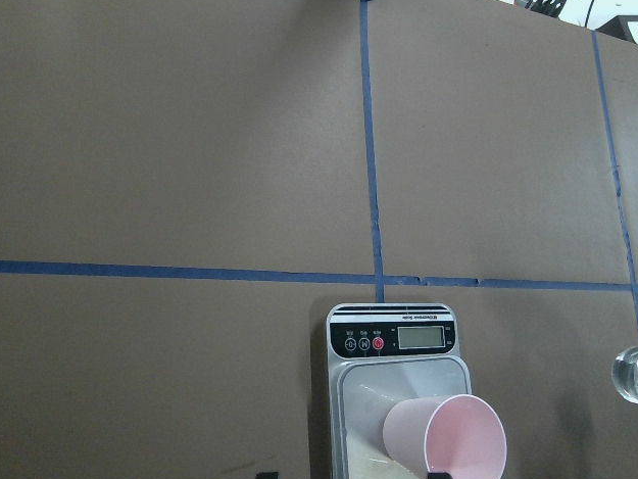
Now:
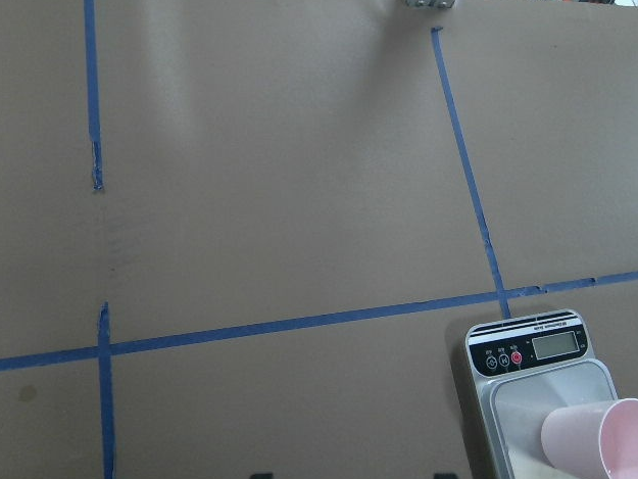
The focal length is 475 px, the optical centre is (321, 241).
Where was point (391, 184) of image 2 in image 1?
[284, 146]
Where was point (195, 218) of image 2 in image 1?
[51, 138]
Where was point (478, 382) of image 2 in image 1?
[331, 362]
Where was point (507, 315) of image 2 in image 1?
[380, 300]
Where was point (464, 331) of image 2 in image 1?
[329, 308]
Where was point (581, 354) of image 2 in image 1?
[445, 351]
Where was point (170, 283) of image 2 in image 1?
[6, 203]
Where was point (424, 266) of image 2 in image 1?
[302, 235]
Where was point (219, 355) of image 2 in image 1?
[47, 291]
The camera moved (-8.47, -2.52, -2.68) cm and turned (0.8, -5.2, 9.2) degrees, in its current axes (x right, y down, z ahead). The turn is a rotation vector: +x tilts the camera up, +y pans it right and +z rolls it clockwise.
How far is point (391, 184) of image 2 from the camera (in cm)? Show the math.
In image 1: (284, 146)
Lens distortion: small
Without the rotation = (284, 146) rotated by (-0.8, 5.2, -9.2) degrees = (313, 157)
Shift in x = 313 − 391 = -78 px
Pixels from centre = 313 − 321 = -8 px
Depth = (focal length × move right − pixels from centre × move ahead) ÷ shift = (475 × (-8.47) − (-8) × (-2.68)) ÷ (-78) = (-4023.25 − 21.44) ÷ (-78) = -4044.69 ÷ (-78) = 51.9 cm
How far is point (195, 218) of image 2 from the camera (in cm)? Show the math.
In image 1: (51, 138)
Lens distortion: small
Without the rotation = (51, 138) rotated by (-0.8, 5.2, -9.2) degrees = (94, 188)
Shift in x = 94 − 195 = -101 px
Pixels from centre = 94 − 321 = -227 px
Depth = (focal length × move right − pixels from centre × move ahead) ÷ shift = (475 × (-8.47) − (-227) × (-2.68)) ÷ (-101) = (-4023.25 − 608.36) ÷ (-101) = -4631.61 ÷ (-101) = 45.9 cm
